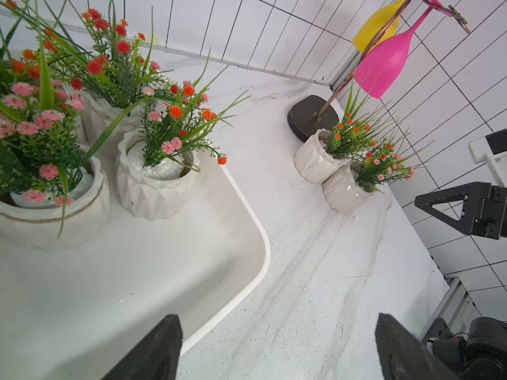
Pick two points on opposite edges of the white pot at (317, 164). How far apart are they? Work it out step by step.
True size ≈ 8.5 cm
Edge pixels: (305, 142), (332, 174)
Size in pixels = √((332 - 305)² + (174 - 142)²) = 42 px
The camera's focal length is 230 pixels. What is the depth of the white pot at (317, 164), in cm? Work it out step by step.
Depth = focal length × true size / size in pixels = 230 × 8.5 / 42 = 46.5 cm
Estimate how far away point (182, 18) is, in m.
0.463
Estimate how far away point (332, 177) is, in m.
0.499
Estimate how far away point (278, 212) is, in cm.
42.6
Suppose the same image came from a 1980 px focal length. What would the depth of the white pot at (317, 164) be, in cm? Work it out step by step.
Depth = focal length × true size / size in pixels = 1980 × 8.5 / 42 = 400.7 cm
